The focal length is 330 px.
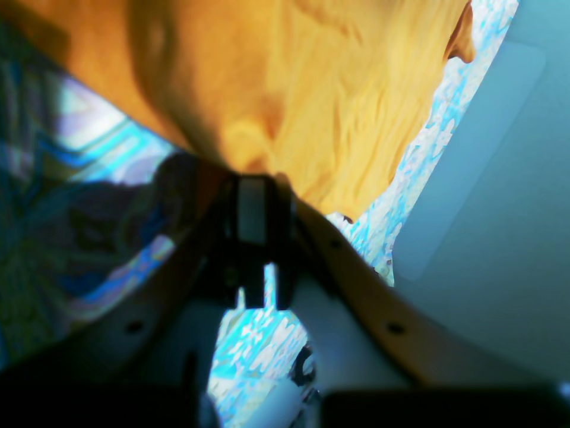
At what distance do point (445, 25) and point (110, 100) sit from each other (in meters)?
0.30

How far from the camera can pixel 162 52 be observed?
0.09m

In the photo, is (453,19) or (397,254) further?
(397,254)

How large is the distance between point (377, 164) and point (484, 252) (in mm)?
587

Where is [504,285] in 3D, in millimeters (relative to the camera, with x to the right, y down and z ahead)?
(475, 156, 738)

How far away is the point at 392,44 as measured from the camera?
0.21 metres

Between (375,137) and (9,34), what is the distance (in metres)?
0.23

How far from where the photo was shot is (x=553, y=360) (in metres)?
0.72

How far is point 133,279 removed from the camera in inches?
4.98

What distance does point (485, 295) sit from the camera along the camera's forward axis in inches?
29.78

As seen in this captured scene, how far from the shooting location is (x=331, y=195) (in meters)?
0.24

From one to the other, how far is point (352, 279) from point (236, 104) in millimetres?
73

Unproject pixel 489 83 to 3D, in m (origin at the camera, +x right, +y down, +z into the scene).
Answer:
(0.420, -0.269, 0.702)

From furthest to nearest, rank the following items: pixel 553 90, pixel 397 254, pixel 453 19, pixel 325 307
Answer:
pixel 397 254 → pixel 553 90 → pixel 453 19 → pixel 325 307

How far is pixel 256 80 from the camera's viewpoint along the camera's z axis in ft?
0.38

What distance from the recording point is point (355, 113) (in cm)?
21.3

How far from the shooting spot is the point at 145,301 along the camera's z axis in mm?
63

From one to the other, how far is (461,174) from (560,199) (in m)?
0.18

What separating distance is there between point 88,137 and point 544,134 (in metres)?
0.82

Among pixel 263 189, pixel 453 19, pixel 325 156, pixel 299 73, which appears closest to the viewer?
pixel 263 189

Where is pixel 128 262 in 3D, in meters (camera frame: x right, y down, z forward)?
(-0.060, 0.019, 0.121)

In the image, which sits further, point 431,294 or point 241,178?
point 431,294

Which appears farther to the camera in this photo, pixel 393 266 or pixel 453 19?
pixel 393 266
